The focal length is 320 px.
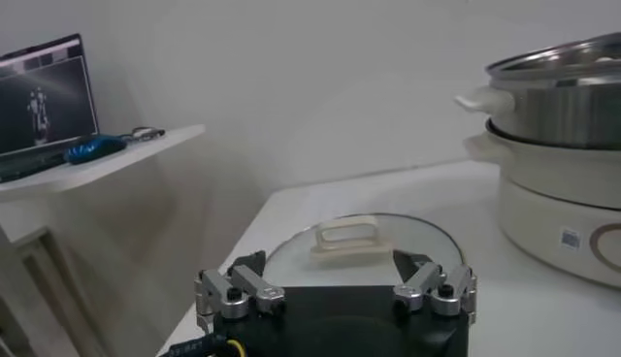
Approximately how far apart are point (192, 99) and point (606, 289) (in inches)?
32.00

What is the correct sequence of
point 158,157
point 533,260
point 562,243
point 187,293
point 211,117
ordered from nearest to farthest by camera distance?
1. point 562,243
2. point 533,260
3. point 211,117
4. point 158,157
5. point 187,293

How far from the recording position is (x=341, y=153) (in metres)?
0.766

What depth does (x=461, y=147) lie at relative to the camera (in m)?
0.715

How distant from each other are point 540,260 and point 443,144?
39.1cm

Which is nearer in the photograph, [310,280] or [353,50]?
[310,280]

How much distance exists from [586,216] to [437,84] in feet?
1.471

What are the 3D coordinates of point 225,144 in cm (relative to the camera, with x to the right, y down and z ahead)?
(-22.3, -9.5, 80.7)

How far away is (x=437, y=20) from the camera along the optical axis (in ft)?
2.081

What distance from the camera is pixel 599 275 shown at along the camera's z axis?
305 millimetres

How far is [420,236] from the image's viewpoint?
47.3 cm

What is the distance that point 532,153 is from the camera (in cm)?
32.4

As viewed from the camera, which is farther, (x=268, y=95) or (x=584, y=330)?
(x=268, y=95)

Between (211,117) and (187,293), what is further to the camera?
(187,293)

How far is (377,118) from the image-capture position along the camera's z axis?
2.369ft

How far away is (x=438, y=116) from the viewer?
699 millimetres

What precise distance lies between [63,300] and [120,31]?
898 mm

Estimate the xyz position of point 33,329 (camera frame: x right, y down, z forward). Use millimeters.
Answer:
(-711, 375, 803)

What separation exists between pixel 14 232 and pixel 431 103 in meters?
1.343

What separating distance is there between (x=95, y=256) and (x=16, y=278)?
242mm

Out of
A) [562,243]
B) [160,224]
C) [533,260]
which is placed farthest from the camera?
[160,224]

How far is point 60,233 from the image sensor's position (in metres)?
1.012

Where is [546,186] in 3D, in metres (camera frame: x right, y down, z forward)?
(0.240, 0.005, 0.325)
